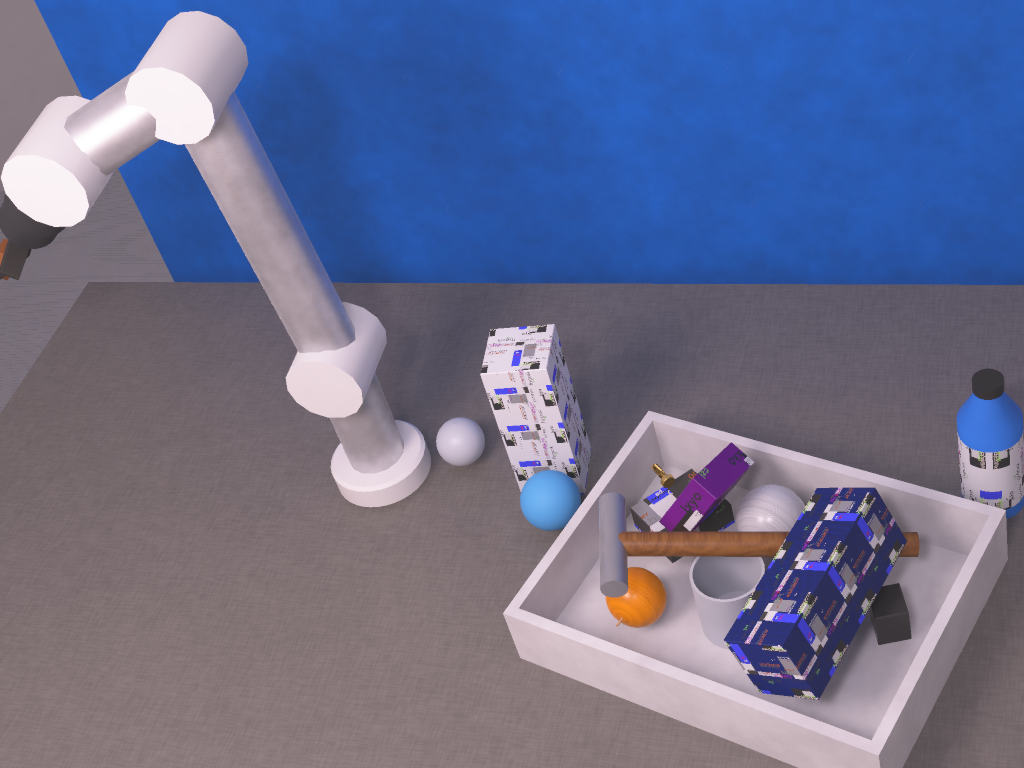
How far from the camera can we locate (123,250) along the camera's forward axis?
395.3 centimetres

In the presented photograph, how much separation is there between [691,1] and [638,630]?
0.778 meters

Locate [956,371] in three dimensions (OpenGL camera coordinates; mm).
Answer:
(499, 14, -1774)

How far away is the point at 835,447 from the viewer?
173.5 cm

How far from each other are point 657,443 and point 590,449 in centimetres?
10.0

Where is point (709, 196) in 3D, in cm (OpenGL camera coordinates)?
(26.5, 25.1, -211.8)

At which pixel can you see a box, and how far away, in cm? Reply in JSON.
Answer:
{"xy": [535, 403], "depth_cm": 168.0}

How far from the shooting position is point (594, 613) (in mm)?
1644

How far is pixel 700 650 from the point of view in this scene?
157.9 cm

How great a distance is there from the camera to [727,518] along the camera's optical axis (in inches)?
66.01

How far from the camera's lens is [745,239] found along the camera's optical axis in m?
2.154

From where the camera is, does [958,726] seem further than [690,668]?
No

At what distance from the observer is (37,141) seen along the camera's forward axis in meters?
1.491

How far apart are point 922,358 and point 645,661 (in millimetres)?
542

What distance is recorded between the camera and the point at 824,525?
1.493m

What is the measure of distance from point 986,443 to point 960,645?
19.7cm

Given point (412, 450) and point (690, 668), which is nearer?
point (690, 668)

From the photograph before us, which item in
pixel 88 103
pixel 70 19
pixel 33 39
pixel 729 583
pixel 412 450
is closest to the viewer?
pixel 88 103
